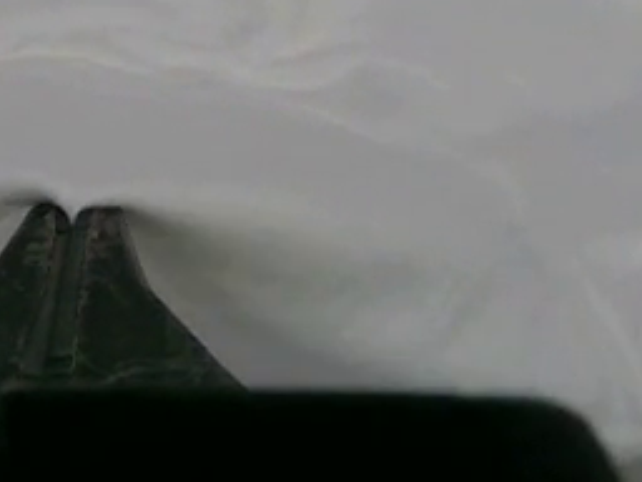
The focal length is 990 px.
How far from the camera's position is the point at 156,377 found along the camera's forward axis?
0.274 ft

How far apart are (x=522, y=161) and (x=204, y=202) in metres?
0.13

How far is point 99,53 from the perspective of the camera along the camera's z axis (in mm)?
302

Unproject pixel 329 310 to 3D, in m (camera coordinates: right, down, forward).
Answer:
(0.002, 0.020, 0.302)

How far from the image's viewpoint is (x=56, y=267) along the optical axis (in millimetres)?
111

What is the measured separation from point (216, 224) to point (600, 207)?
14.6 centimetres

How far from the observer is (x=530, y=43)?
37.5 cm

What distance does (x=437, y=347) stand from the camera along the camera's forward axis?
1.046 ft

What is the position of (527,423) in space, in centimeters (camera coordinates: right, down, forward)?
(0.7, 0.6, 3.8)

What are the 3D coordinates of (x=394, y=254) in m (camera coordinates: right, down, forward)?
(0.021, 0.003, 0.302)

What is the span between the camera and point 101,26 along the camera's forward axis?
0.31 metres

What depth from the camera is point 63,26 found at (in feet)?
1.00

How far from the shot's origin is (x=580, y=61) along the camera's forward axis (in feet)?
1.24

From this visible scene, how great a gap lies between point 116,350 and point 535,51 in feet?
1.02

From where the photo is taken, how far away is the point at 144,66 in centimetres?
30.5

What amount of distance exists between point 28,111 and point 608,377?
0.20m
